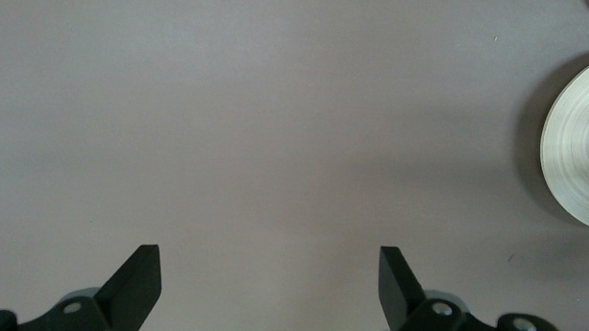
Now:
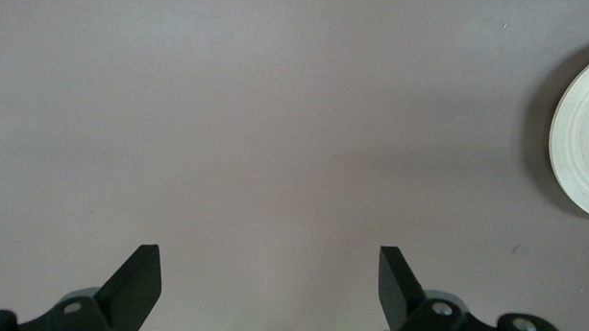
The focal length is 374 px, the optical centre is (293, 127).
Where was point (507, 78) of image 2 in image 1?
[499, 88]
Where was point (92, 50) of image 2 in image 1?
[96, 61]
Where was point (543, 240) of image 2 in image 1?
[537, 248]
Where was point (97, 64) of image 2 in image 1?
[100, 75]
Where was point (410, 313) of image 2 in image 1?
on the gripper
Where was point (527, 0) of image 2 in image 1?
[516, 13]
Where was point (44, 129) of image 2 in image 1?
[48, 138]
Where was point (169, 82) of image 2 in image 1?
[170, 92]
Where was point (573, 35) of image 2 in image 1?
[561, 47]
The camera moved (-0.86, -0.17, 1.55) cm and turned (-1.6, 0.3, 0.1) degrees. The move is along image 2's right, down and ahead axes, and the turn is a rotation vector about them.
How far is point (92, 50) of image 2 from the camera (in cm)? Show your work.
In image 1: (96, 61)
Lens distortion: small
Corrected for the turn = (96, 61) rotated by (1.6, -0.3, -0.1) degrees = (92, 50)
Parallax in x = 92 - 92 = 0 px, too small to triangulate
Depth ≈ 63.3 cm
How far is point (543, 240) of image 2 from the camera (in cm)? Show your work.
In image 1: (537, 248)
Lens distortion: small
Corrected for the turn = (537, 248) rotated by (1.6, -0.3, -0.1) degrees = (532, 236)
Parallax in x = 532 - 543 = -11 px
Pixels from centre = 532 - 293 = 239 px
Depth = (focal length · move right - pixels from centre · move ahead) / parallax = (374 · (-0.86) - 239 · 1.55) / (-11) = (-321.64 - 370.45) / (-11) = -692.09 / (-11) = 62.9 cm
